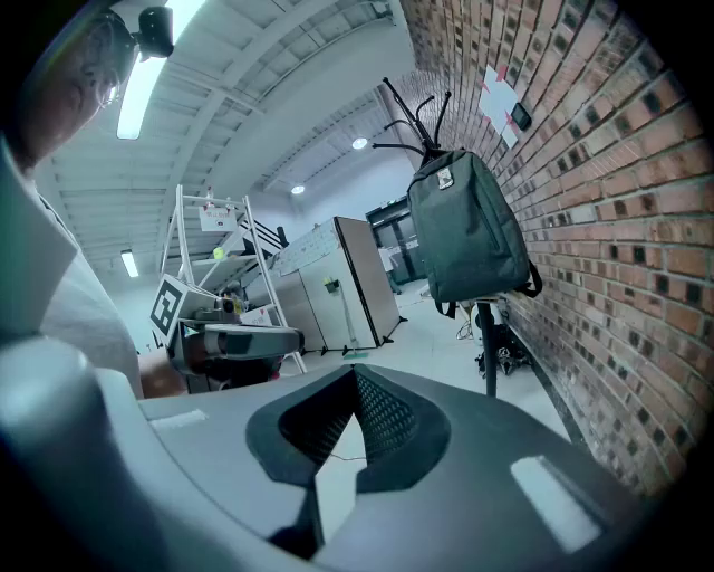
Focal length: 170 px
backpack in frame - Y
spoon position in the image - not found
